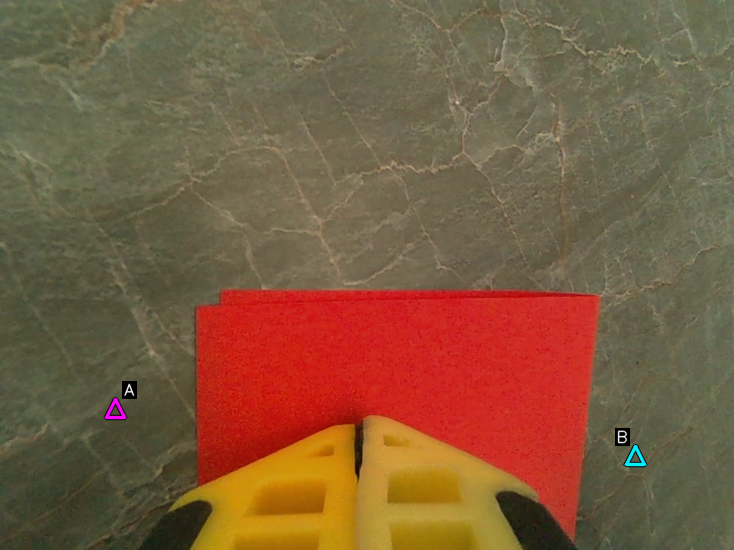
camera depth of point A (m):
0.073
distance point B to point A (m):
0.150
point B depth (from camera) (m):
0.143
